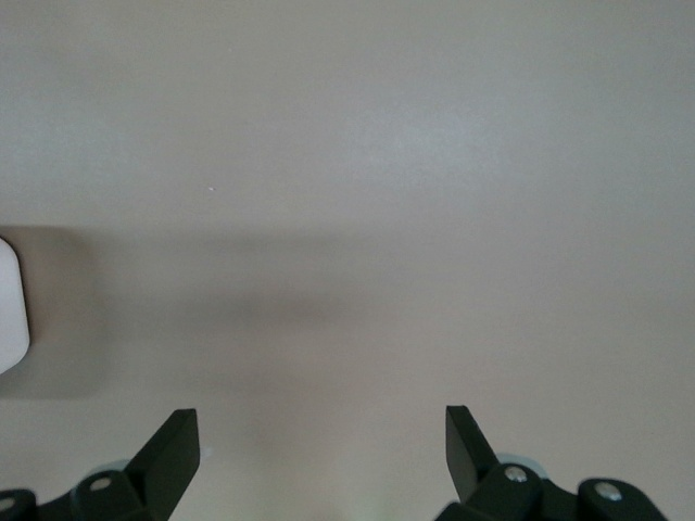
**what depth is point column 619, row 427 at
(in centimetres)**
60.4 centimetres

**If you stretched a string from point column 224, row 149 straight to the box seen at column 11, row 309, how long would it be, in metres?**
0.356 metres

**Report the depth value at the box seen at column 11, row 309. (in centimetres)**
55.3 centimetres

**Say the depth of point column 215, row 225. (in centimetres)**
56.7 centimetres

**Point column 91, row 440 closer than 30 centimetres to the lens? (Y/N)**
N

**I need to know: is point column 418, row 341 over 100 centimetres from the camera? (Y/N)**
N

